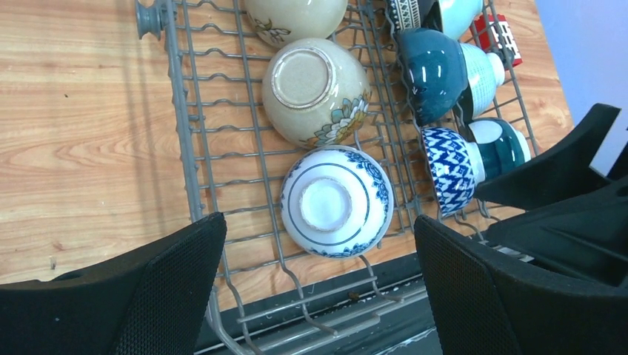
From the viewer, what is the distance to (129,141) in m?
0.299

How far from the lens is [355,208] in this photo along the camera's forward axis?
27.9 cm

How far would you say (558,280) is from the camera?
7.6 cm

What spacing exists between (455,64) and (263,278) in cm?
31.4

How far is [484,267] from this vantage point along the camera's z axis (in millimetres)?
85

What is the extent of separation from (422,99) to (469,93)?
9.0cm

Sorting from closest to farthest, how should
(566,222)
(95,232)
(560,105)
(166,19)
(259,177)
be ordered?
(566,222)
(166,19)
(95,232)
(259,177)
(560,105)

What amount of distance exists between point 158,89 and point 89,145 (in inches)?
3.26

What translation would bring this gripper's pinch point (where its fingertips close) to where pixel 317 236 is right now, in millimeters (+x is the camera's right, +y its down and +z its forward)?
(-1, 32, 140)

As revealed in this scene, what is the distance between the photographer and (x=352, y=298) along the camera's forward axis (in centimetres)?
36.9

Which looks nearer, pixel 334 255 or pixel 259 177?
pixel 334 255

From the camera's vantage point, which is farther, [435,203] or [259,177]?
[435,203]

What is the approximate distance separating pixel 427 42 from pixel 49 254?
41.5cm

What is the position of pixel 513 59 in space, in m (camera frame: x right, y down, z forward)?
(0.282, -0.176, 0.460)

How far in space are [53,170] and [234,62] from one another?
203 millimetres

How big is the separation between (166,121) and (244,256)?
6.13 inches

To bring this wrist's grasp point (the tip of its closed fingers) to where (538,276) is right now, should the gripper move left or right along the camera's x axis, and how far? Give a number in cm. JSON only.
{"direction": "right", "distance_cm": 5.5}

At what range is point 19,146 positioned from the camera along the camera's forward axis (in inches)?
10.34

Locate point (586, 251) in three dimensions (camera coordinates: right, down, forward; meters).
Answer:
(0.175, 0.046, 0.207)

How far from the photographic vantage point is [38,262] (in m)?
0.252

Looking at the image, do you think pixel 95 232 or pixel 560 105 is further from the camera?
pixel 560 105

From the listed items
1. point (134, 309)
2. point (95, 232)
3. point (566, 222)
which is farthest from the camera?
point (95, 232)

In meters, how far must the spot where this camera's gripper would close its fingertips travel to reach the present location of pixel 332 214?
0.131

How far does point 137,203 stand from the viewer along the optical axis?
291mm

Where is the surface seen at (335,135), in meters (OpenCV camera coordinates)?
(0.016, -0.045, 0.320)

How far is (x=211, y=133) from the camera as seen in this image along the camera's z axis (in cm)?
33.5

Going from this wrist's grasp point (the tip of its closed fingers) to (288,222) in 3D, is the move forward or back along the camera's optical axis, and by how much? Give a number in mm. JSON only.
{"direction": "forward", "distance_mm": 153}
